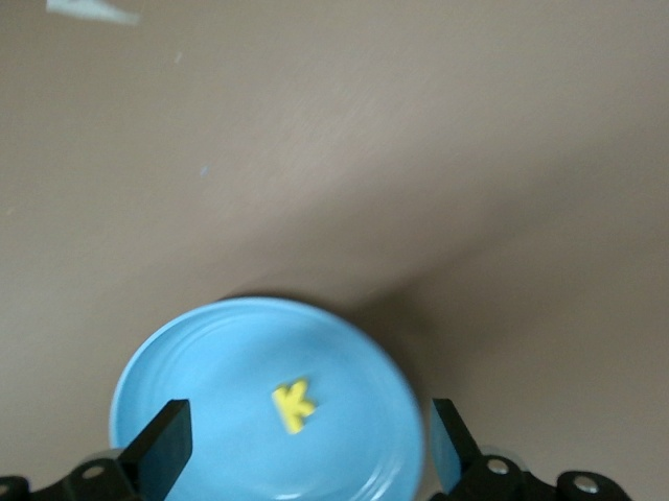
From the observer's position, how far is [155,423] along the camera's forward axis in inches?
5.08

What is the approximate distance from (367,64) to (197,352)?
0.204m

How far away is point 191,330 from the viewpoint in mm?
250

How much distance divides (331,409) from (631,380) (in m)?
0.193

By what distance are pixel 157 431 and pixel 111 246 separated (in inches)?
6.78

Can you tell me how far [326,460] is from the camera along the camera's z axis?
0.270 meters

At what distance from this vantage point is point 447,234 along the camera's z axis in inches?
9.66

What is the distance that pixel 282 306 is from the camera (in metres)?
0.235

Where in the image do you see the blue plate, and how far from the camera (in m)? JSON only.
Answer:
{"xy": [187, 346], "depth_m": 0.257}

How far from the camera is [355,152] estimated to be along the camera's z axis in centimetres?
24.0

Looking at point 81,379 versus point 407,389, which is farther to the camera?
point 81,379

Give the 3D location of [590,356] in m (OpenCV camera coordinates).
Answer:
(0.160, 0.064, 0.255)

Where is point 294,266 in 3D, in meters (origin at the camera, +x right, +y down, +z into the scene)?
(-0.027, 0.007, 0.254)

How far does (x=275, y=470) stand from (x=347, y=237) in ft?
0.548

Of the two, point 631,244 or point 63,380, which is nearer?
point 631,244

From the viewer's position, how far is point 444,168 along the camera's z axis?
0.239 m

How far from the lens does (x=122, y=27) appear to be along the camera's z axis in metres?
0.233
